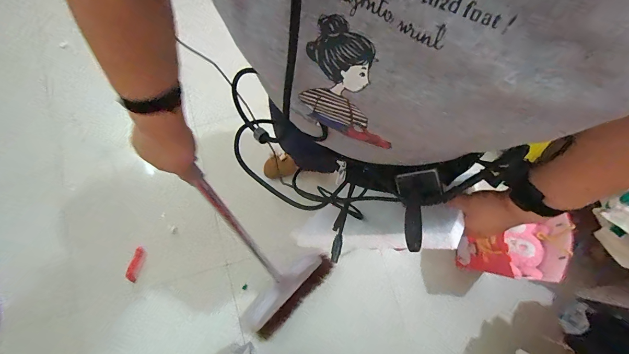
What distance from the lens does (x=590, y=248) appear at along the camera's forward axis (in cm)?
126.0

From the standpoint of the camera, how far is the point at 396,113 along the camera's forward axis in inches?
8.45

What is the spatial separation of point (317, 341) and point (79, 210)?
1.222 meters

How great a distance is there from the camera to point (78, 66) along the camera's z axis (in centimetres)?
154.9

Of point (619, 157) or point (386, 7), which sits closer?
point (386, 7)

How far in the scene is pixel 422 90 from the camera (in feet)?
0.629

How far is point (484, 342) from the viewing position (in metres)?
1.172

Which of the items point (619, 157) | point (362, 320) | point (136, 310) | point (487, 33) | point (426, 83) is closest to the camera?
point (487, 33)

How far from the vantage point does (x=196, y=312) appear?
1.297m

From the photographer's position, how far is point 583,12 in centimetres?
13.8

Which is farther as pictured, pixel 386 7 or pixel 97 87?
pixel 97 87

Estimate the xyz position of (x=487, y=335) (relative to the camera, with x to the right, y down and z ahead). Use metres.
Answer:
(0.656, 0.605, 1.179)

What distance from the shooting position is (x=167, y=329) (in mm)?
1241

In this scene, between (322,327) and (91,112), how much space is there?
1.422 meters

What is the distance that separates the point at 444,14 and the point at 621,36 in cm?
7.7

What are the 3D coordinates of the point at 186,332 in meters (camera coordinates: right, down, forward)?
(-0.523, 0.636, 1.264)

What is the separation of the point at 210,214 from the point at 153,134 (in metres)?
0.903

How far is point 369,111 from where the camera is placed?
0.225m

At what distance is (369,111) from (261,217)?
0.993 metres

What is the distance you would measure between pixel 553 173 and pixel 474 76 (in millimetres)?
298

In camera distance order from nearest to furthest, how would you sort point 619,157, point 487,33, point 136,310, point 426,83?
point 487,33, point 426,83, point 619,157, point 136,310

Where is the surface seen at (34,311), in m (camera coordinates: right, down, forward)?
(-1.164, 0.561, 1.287)

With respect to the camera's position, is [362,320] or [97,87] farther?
[97,87]
